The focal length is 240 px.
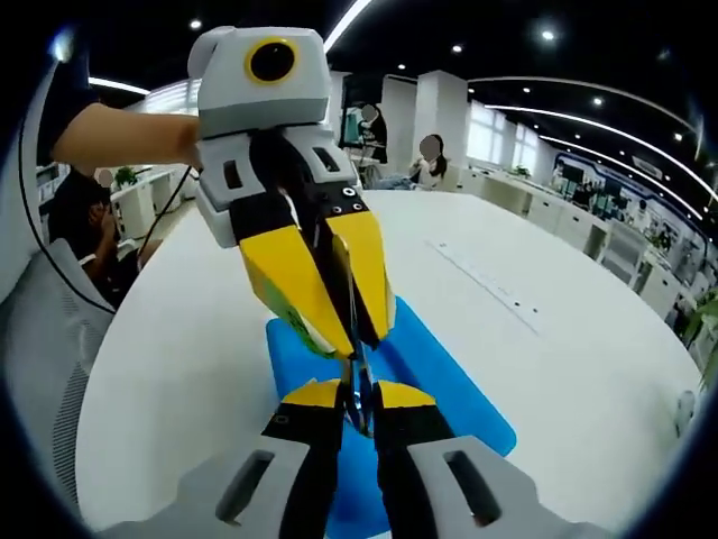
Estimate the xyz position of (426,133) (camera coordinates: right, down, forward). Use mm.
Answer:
(1143, -2491, 3520)

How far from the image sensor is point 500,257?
0.43 m

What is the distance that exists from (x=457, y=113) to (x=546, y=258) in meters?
4.23

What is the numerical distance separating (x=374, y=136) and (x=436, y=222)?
5.398ft

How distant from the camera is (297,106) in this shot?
0.11 meters

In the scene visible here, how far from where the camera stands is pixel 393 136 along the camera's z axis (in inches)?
159.31

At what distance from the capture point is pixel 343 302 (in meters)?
0.08

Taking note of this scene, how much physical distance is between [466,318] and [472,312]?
0.72 inches

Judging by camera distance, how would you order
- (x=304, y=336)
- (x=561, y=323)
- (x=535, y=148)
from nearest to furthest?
(x=304, y=336), (x=561, y=323), (x=535, y=148)

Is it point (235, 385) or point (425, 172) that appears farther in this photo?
point (425, 172)

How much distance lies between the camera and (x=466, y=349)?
228mm

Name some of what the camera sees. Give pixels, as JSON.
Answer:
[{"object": "tweezers", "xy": [366, 387]}]

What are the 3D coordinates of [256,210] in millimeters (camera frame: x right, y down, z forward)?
(-39, -24, 80)

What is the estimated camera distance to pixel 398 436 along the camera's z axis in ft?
0.20

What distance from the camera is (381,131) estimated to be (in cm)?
186.0

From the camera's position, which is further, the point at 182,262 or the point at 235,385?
the point at 182,262

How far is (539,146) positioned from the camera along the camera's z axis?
4.37m

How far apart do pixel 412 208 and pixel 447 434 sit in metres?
0.67
